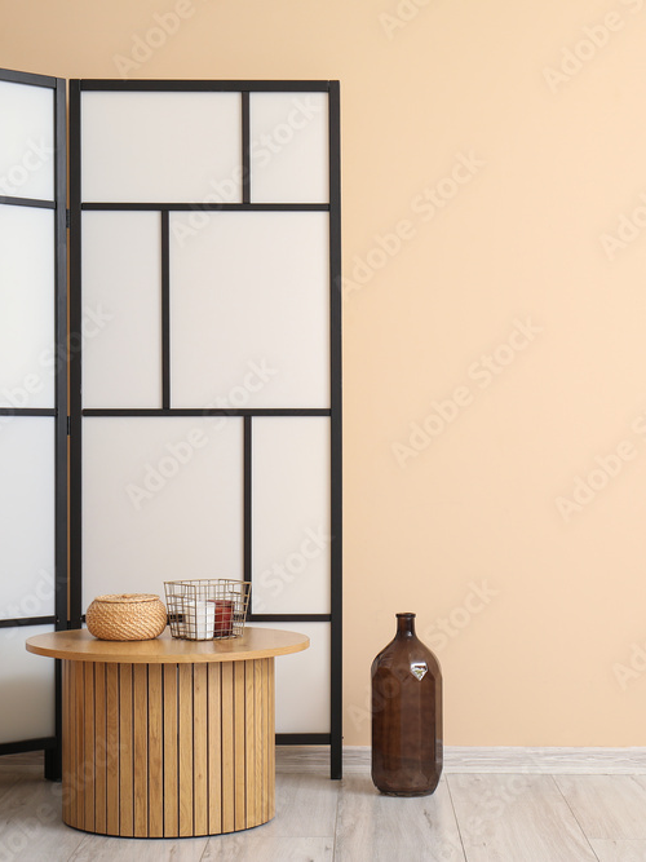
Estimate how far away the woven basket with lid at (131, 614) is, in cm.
269.5
